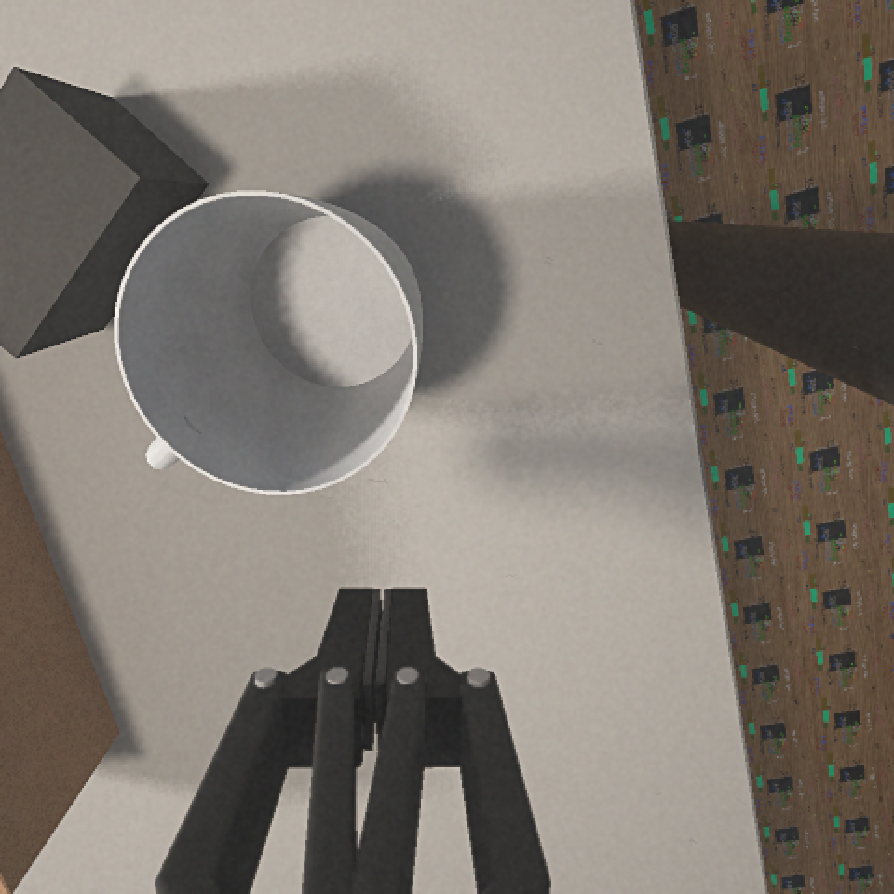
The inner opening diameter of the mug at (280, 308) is 3.4 in.
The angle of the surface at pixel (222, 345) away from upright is 5°.
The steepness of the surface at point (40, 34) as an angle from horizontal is 0°.
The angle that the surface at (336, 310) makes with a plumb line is 90°.
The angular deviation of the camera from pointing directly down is 20°.
